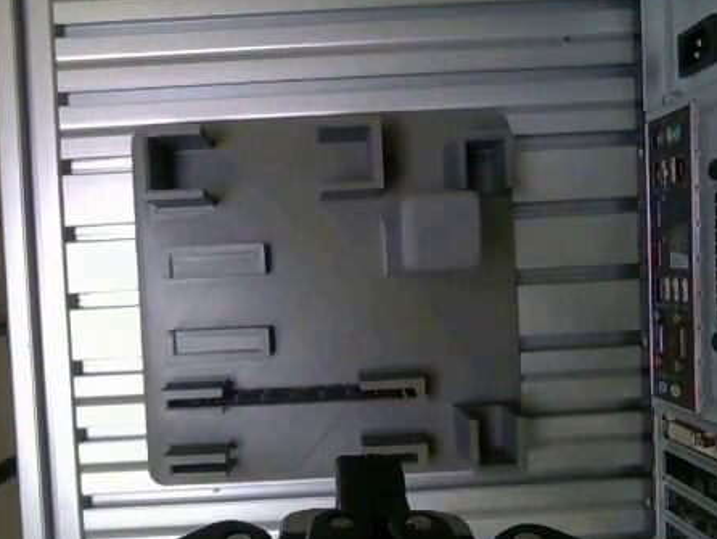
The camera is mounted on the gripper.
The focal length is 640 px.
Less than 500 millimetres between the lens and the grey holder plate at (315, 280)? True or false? true
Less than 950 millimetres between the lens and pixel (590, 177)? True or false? true
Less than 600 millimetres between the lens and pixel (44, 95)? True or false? true
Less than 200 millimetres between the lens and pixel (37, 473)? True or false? false
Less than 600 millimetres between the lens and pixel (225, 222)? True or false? true
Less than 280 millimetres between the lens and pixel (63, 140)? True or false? false
